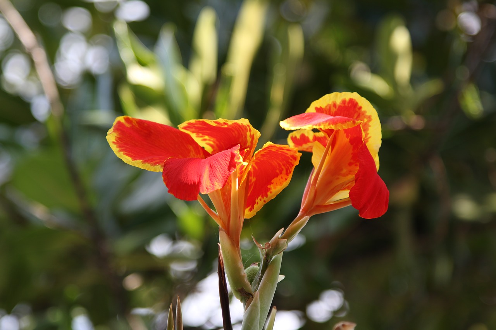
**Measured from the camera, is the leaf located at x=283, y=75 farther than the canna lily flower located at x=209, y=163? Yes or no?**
yes

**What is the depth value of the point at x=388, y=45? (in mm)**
about 868 millimeters

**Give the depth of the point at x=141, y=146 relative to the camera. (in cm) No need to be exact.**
about 43 centimeters

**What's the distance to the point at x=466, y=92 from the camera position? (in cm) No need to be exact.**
about 92 centimeters

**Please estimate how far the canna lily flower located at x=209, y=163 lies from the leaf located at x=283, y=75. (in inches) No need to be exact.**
about 18 inches

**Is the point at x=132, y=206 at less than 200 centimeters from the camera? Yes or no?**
yes

